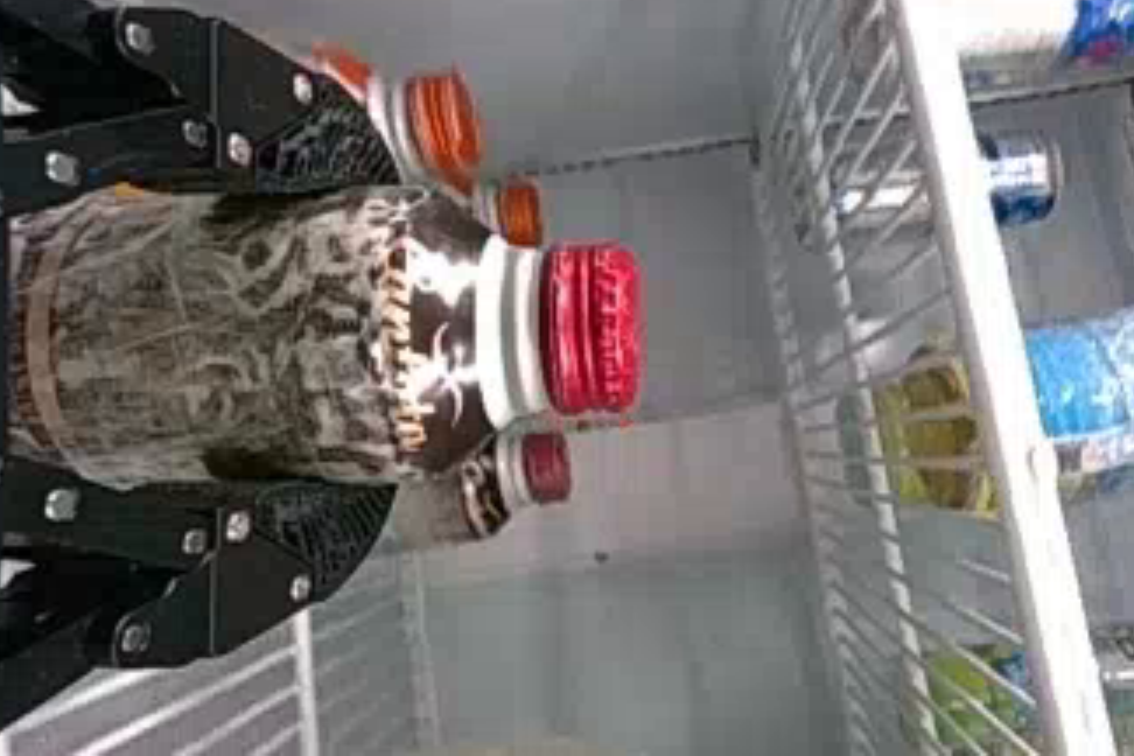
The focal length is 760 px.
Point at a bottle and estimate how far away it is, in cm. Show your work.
Pixel: (320, 337)
Edges: (324, 198), (328, 477)
Size in the image = √((328 - 324)² + (477 - 198)²) = 279 px
Actual size ≈ 5.6 cm
Distance from the camera = focal length × actual size / size in the image = 760 × 5.6 / 279 = 15.3 cm
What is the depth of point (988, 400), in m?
0.197
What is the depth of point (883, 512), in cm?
35.1
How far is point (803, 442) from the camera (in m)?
0.513
